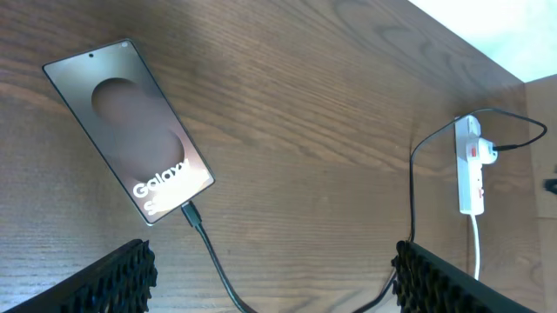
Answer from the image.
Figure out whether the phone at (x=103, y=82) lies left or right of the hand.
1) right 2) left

2

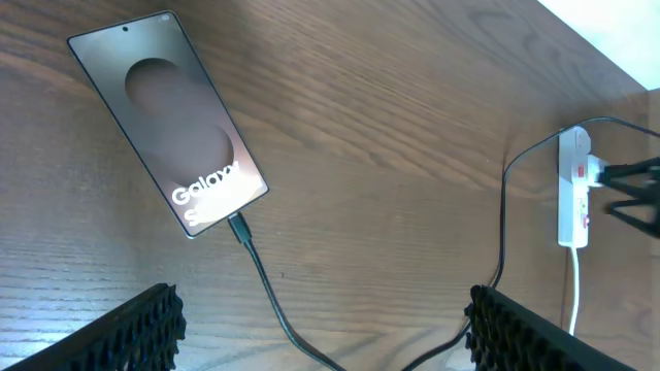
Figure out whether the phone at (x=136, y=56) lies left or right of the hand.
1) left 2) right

1

